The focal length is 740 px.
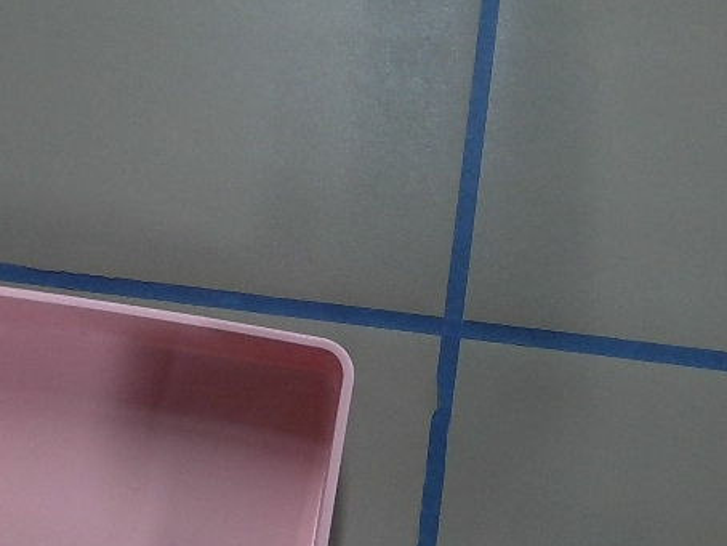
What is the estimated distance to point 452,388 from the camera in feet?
1.30

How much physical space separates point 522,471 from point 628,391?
7.0 centimetres

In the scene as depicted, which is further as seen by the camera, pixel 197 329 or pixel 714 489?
pixel 714 489

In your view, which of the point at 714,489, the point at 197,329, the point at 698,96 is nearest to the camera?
the point at 197,329

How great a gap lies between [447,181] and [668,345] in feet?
0.48

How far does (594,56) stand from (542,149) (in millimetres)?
61

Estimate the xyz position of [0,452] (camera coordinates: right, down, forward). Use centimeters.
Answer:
(-19.9, 9.9, 39.3)

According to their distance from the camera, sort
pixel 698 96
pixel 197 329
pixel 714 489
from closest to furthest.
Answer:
pixel 197 329, pixel 714 489, pixel 698 96

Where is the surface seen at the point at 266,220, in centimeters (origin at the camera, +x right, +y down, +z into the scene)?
(-5.4, -3.0, 41.4)

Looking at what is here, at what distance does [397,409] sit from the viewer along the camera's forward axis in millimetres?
396

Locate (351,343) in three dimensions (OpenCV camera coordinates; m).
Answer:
(-0.007, 0.039, 0.403)

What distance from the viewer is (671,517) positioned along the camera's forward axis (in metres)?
0.39

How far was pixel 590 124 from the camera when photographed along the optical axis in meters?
0.42

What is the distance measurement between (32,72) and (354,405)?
0.887ft

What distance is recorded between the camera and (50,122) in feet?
1.40

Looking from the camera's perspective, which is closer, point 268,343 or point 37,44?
point 268,343

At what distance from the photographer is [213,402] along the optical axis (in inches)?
15.62

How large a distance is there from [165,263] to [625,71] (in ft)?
0.91

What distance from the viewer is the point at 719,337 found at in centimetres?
40.0

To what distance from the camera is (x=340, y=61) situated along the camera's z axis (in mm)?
428

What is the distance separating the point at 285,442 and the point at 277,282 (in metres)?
0.09

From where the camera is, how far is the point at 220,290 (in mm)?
408

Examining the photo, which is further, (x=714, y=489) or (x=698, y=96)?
(x=698, y=96)
